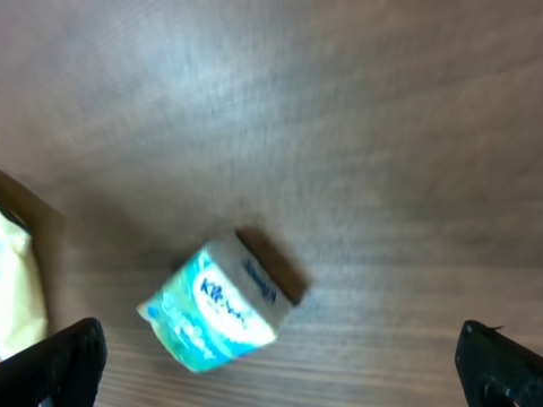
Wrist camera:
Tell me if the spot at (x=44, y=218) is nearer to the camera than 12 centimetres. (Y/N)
N
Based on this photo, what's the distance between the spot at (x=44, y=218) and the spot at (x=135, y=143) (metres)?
0.124 metres
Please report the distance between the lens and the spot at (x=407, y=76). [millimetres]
117 millimetres
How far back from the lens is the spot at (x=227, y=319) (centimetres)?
16.3 centimetres
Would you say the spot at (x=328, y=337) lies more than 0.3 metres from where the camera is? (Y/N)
N
